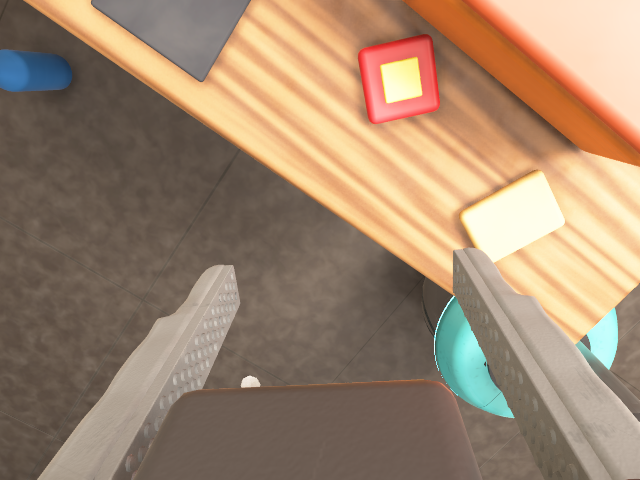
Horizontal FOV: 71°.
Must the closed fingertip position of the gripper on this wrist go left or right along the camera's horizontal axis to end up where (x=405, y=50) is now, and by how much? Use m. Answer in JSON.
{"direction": "right", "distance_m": 0.058}

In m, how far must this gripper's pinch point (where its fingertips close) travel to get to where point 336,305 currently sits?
1.11

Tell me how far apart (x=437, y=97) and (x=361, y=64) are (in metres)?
0.07

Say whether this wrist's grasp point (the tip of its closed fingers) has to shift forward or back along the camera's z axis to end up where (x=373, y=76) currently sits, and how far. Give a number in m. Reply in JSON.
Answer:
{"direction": "forward", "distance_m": 0.186}

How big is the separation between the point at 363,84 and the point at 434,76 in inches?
2.22

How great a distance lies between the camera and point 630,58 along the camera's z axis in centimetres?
25.8

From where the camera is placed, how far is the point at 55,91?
1072mm

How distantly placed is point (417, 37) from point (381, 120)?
6.7 cm

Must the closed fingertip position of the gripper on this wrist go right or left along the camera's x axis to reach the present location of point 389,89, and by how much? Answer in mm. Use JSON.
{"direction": "right", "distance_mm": 46}

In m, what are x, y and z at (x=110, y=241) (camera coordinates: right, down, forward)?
(-0.564, 0.004, 1.202)

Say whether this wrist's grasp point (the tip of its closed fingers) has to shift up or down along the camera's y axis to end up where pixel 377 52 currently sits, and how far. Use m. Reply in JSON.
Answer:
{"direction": "up", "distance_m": 0.160}

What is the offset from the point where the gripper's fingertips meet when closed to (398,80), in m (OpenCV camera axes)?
(0.053, -0.139, 0.183)

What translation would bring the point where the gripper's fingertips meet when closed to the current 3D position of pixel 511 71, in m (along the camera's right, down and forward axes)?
(0.125, -0.131, 0.144)

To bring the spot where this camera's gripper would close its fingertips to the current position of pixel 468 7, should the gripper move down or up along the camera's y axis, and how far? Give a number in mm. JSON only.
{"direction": "up", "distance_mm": 155}

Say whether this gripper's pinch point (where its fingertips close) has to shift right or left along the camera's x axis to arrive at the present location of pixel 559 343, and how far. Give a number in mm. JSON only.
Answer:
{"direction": "right", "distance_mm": 47}

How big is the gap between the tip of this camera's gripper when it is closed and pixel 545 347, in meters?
0.08

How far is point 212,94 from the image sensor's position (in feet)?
1.22

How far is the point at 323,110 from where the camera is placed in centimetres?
37.5

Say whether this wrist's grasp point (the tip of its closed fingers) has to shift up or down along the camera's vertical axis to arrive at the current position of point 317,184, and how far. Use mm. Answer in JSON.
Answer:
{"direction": "up", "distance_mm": 63}

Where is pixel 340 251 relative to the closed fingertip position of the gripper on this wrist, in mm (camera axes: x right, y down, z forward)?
(47, 17, 1045)
